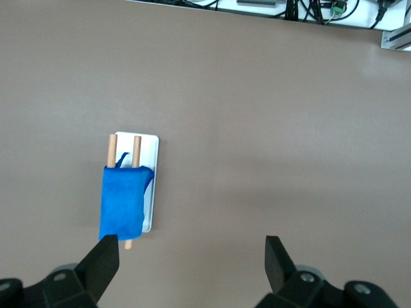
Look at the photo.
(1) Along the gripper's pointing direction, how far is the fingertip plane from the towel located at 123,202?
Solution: That'd be 32.6 cm.
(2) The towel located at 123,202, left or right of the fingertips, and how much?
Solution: 15.8 cm left, approximately.
